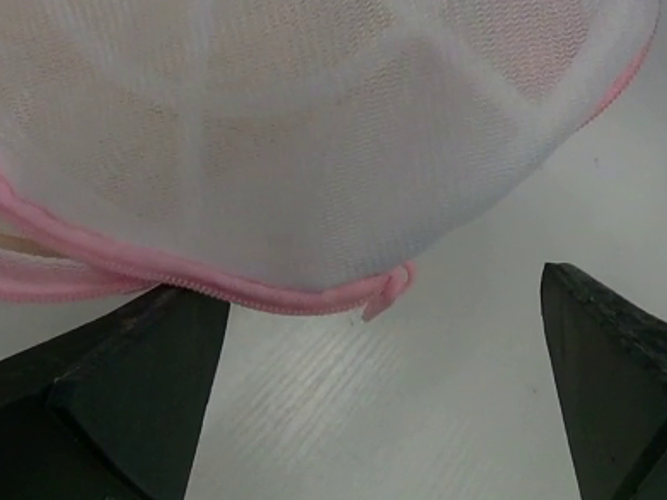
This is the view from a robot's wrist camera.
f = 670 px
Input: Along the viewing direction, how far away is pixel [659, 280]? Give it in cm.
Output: Roughly 34.8 centimeters.
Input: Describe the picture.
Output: A white mesh bag with pink edging is seen up close over a pale surface, with two dark gripper fingers at the lower left and right.
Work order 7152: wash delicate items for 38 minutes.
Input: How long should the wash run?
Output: The wash should run for 38 minutes.
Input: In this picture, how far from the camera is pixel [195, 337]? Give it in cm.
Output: Roughly 13.4 centimeters.
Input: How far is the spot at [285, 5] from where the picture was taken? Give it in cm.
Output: Roughly 11.3 centimeters.
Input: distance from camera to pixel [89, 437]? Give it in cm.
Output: Roughly 9.2 centimeters.
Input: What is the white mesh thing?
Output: It looks like a mesh laundry bag with pink trim.
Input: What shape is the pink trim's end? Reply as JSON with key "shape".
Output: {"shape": "loop"}
